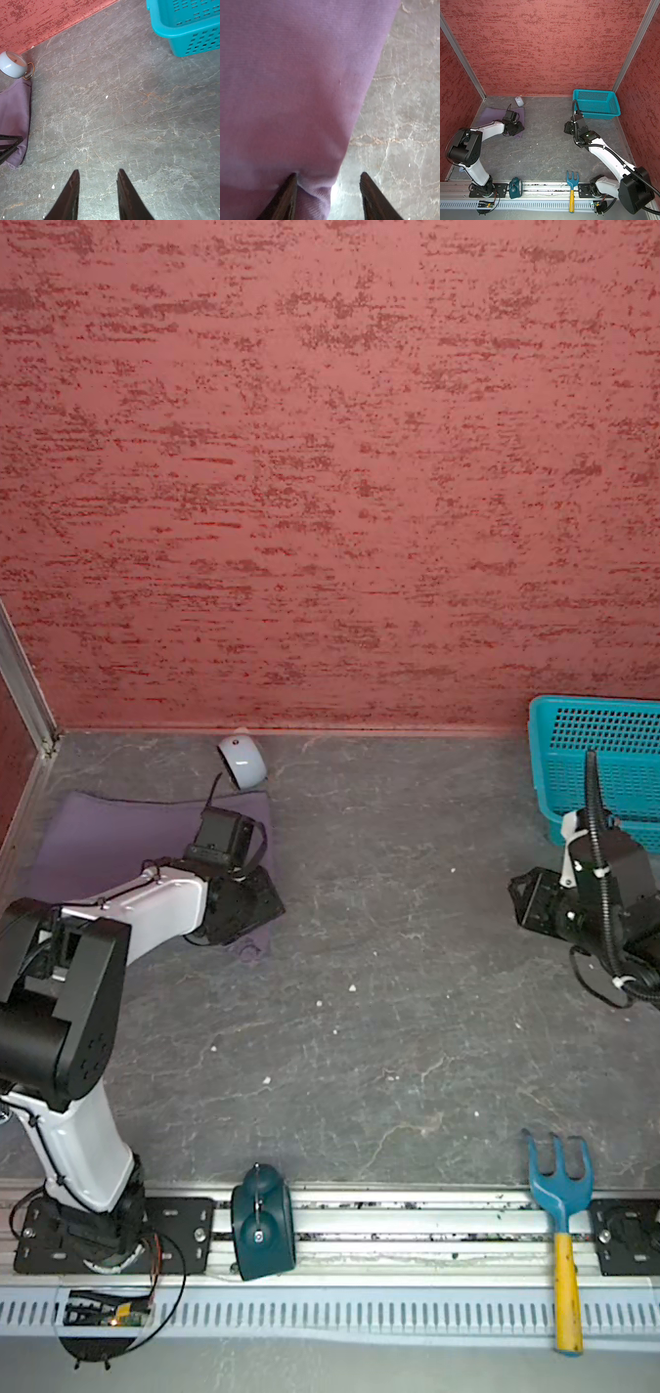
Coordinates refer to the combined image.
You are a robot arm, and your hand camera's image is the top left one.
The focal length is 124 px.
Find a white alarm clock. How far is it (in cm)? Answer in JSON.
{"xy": [11, 64], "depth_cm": 41.0}
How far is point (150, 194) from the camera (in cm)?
21.0
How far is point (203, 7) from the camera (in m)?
0.25
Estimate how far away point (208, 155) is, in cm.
19.0
